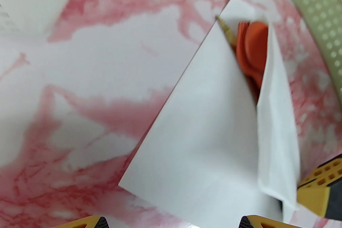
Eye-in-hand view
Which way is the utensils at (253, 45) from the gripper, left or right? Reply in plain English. Pretty sure it's right.
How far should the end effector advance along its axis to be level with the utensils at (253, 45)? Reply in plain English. The utensils at (253, 45): 12.8cm.
